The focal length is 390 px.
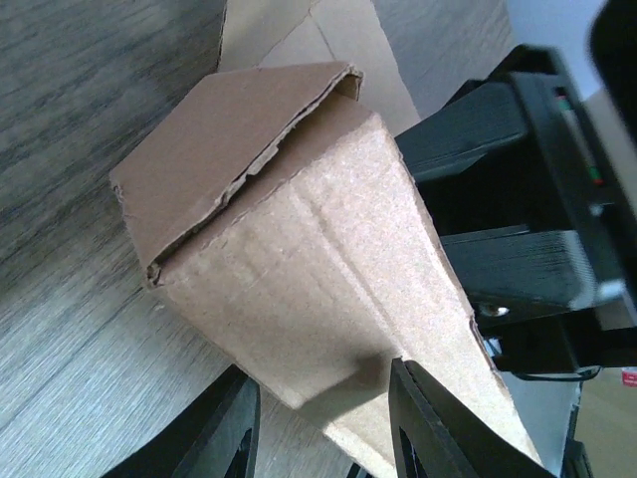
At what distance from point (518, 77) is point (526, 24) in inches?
19.20

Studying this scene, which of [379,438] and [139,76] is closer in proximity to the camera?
[379,438]

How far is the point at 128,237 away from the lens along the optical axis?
0.147m

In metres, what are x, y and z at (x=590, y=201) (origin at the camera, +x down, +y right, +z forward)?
(-0.011, 0.072, 0.104)

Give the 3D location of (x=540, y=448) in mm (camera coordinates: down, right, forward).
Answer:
(286, 303, 535)

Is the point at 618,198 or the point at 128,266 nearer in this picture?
the point at 618,198

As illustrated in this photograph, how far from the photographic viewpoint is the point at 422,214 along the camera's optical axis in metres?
0.082

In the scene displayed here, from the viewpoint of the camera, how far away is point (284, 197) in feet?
0.222

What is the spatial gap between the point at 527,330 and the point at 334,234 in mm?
96

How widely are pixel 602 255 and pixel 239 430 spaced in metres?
0.098

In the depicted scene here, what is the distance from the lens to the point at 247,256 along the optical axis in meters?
0.069

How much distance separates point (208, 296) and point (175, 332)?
0.103 metres

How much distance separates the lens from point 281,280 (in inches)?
2.90

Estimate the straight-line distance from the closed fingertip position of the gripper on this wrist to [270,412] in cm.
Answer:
11.6

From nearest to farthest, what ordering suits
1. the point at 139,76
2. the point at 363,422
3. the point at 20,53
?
the point at 363,422
the point at 20,53
the point at 139,76

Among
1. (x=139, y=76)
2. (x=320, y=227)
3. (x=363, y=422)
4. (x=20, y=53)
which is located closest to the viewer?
(x=320, y=227)

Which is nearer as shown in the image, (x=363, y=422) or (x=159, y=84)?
(x=363, y=422)

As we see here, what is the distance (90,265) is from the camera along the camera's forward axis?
0.137 meters

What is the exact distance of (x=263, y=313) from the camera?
7.5cm

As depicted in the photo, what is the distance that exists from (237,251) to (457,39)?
368 millimetres

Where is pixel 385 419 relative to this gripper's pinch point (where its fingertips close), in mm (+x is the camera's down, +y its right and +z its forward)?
(11, 16, 6)

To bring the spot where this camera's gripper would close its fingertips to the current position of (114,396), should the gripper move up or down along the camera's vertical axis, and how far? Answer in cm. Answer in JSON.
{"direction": "down", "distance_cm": 2.2}

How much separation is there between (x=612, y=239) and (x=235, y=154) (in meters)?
0.105

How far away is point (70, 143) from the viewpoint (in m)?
0.133

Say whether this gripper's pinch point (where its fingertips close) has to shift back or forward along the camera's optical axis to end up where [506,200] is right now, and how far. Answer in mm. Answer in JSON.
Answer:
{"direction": "forward", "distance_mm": 24}

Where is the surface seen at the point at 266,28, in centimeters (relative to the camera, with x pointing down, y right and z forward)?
(-10.7, -2.8, 19.4)

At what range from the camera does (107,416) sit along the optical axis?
0.141 metres
